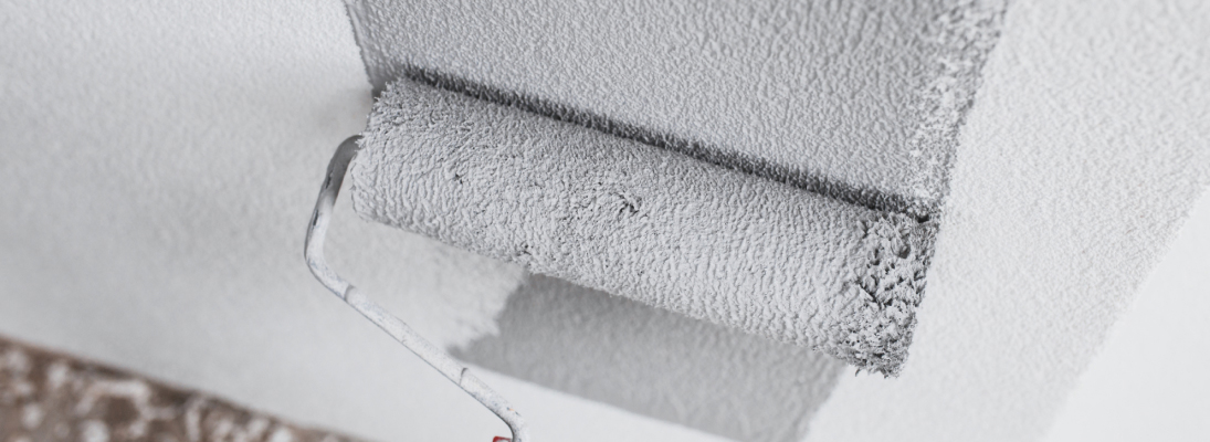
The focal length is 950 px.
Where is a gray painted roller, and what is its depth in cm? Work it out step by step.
Pixel: (645, 221)
Opposite edges: (365, 143), (916, 303)
Size in pixels = sqrt((916 - 365)**2 + (303 - 143)**2) = 574 px
True size ~ 22.0 cm
Depth = focal length * true size / size in pixels = 950 * 22.0 / 574 = 36.4 cm
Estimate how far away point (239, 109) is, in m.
0.441
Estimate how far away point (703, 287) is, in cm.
36.3
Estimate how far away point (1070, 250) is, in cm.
35.8
